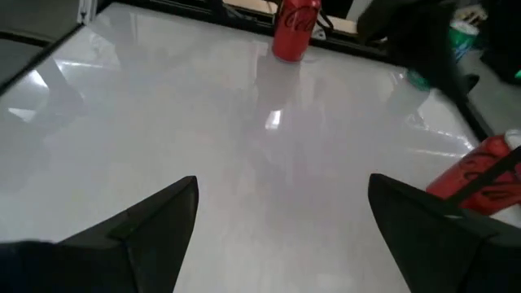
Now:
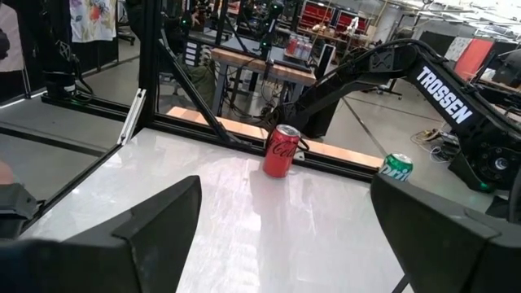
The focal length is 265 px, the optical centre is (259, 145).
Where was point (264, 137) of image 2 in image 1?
[273, 11]
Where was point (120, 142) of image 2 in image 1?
[81, 21]
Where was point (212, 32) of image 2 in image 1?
out of view
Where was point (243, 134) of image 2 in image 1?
[246, 8]
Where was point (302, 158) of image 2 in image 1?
[323, 37]
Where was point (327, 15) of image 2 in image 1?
out of view
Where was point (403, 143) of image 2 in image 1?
hidden
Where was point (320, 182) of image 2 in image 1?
[346, 69]
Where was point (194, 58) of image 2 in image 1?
out of view
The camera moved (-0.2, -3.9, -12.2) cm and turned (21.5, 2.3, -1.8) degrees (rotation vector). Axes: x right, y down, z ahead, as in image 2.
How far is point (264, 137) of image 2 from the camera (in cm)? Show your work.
Same point in image 1: (273, 11)
Lens distortion: small
With the camera's turn undone = (273, 11) rotated by (-21.5, -2.3, 1.8) degrees = (264, 121)
Shift in y = 121 - 137 = -16 px
Pixels from centre = 121 - 145 = -24 px
Depth = (focal length * move down - pixels from centre * move ahead) / shift = (265 * (-3.9) - (-24) * (-12.2)) / (-16) = (-1033.5 - 292.8) / (-16) = -1326.3 / (-16) = 82.9 cm
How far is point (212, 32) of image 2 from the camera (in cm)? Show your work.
Same point in image 1: out of view, so can't triangulate
Depth by eye ≈ 224.1 cm
